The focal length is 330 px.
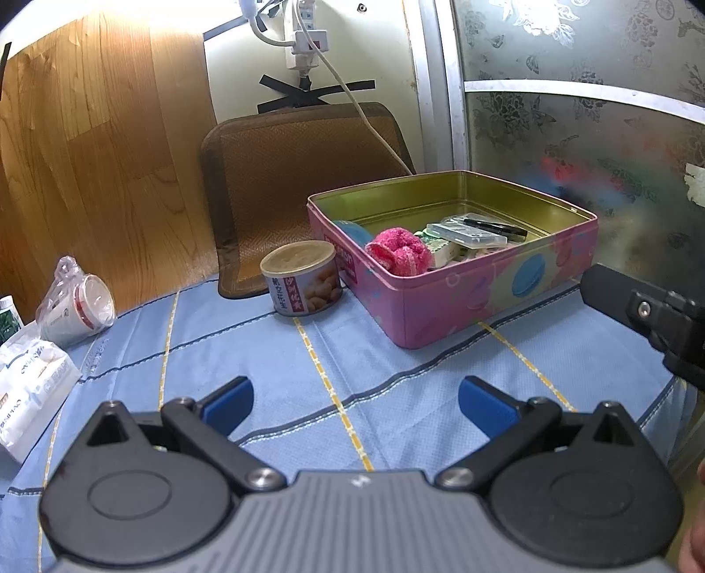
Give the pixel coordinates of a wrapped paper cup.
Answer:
[77, 309]

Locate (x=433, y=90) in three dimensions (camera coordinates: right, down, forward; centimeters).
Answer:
(15.8, -44.6, 57.7)

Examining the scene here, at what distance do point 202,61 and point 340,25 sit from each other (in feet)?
0.902

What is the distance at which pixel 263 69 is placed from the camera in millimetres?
451

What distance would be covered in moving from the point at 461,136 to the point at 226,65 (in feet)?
1.613

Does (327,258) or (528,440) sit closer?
(528,440)

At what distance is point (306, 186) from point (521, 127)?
411mm

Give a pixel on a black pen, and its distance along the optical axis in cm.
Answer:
[493,226], 38.0 cm

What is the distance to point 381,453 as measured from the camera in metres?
0.206

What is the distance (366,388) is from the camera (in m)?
0.257

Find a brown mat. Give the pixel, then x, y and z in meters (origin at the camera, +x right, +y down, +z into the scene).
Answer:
(300, 185), at (-0.101, -0.198, 0.531)

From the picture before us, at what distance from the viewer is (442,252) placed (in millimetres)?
352

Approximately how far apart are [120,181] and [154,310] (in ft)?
0.772

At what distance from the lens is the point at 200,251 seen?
52.7cm

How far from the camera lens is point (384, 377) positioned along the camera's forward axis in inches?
10.37

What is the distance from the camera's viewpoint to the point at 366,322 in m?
0.326

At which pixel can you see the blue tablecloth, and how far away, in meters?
(265, 353), 0.310 meters

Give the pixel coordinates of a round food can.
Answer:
(302,278)

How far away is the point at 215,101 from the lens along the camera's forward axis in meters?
0.442

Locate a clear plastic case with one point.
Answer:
[467,232]

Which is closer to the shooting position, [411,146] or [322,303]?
[322,303]

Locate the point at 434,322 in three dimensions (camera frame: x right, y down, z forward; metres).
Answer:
(0.065, 0.019, 0.277)

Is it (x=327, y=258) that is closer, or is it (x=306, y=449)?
(x=306, y=449)
